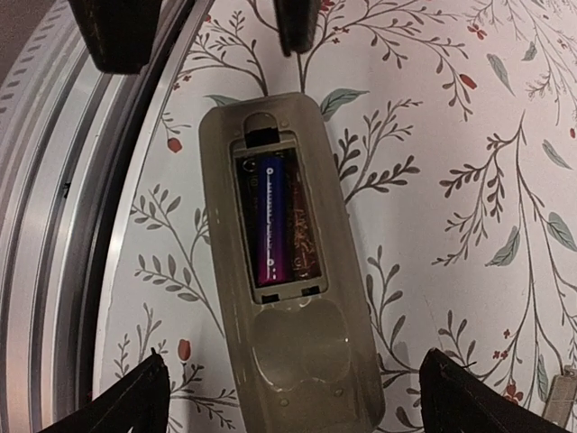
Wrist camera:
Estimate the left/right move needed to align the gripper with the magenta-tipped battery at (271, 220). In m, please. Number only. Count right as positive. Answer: -0.007
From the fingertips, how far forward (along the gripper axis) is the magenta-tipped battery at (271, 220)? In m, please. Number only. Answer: 0.028
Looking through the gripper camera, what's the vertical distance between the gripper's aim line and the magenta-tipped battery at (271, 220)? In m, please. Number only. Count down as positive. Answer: -0.043
